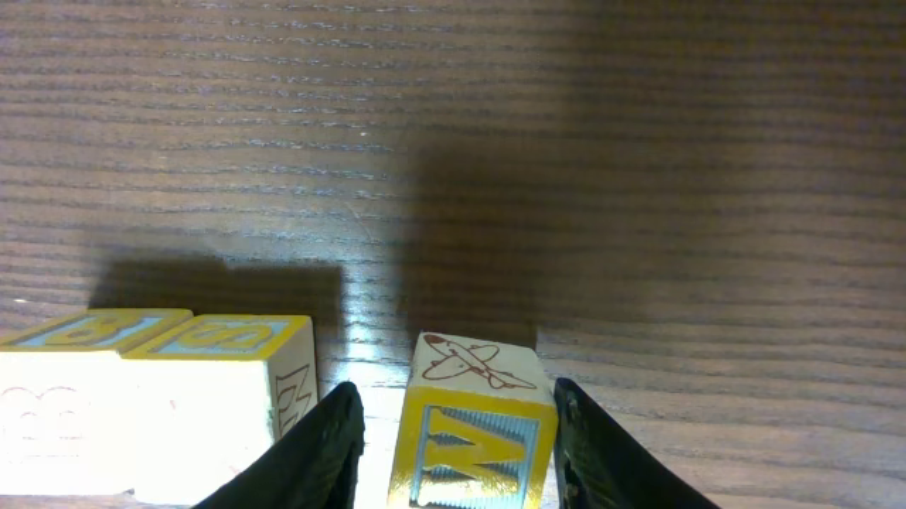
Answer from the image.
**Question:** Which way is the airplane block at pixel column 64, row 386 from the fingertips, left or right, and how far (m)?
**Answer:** left 0.074 m

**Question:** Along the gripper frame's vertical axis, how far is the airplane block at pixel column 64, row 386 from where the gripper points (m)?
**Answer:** up 0.011 m

